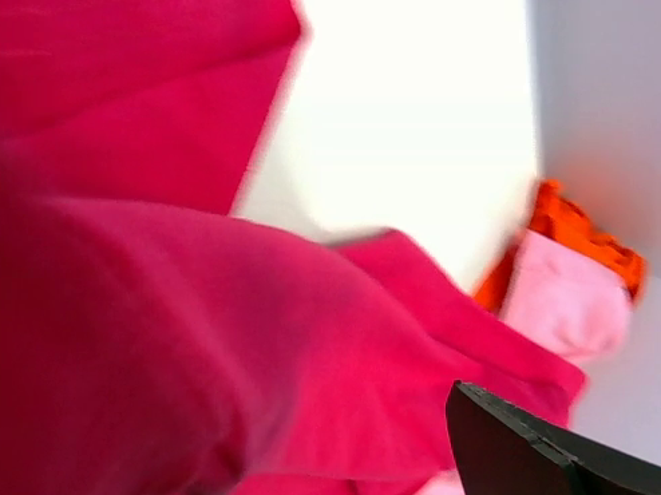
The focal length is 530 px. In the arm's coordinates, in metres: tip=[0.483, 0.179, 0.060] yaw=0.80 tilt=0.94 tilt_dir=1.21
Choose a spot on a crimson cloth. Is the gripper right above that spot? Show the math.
Crimson cloth: at (103, 308)
Spot straight below the gripper: (225, 362)
Offset right in the picture ≈ -0.031 m
Offset up in the picture ≈ 0.031 m
Picture right, in the arm's axes = (cos(yaw), sin(yaw)) = (cos(0.80), sin(0.80)) = (0.697, 0.717)
Picture up, in the arm's axes = (-sin(yaw), cos(yaw)) = (-0.717, 0.697)
Move = offset right · picture right + offset up · picture up = -0.031 · (0.697, 0.717) + 0.031 · (-0.717, 0.697) = (-0.044, -0.001) m
Target = tip + move = (0.483, 0.179) + (-0.044, -0.001) = (0.439, 0.178) m
Length of the move = √((-0.044)² + (-0.001)²) = 0.044 m
Lined up (within 0.02 m)? 0.044 ≥ 0.02, so no
